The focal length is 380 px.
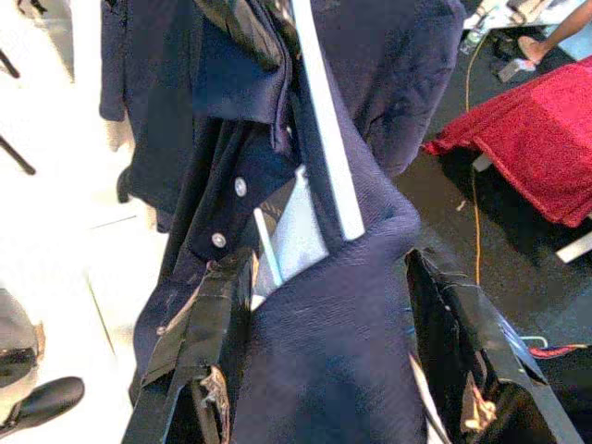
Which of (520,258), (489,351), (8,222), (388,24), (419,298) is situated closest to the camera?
(489,351)

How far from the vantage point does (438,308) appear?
3.19 inches

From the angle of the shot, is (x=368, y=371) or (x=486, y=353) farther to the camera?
(x=368, y=371)

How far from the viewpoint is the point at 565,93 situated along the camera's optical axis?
106.2 centimetres

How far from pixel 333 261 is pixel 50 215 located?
1.02 meters

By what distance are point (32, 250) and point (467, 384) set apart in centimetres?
100.9

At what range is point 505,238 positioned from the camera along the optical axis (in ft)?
4.06

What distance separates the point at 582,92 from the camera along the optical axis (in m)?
1.05

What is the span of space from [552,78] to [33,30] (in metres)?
1.61

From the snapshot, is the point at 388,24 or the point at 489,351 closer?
the point at 489,351

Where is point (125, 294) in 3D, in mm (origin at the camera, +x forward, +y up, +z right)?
(855, -178, -394)

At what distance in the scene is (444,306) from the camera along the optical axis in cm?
7.8

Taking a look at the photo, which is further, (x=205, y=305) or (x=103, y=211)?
(x=103, y=211)

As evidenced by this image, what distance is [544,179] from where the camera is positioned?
1071 mm

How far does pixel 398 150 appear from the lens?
1.613 ft

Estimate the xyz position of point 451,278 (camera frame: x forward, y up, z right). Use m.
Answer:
(0.084, -0.014, 0.035)

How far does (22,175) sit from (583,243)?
5.419ft

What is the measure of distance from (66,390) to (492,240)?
1.22m

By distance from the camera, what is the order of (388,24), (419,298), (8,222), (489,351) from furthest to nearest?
1. (8,222)
2. (388,24)
3. (419,298)
4. (489,351)

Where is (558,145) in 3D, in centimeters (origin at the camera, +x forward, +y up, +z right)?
(104.6, 20.2, 74.0)

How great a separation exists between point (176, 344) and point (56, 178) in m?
1.08

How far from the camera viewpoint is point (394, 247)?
0.309 feet

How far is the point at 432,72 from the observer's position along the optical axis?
0.41 m
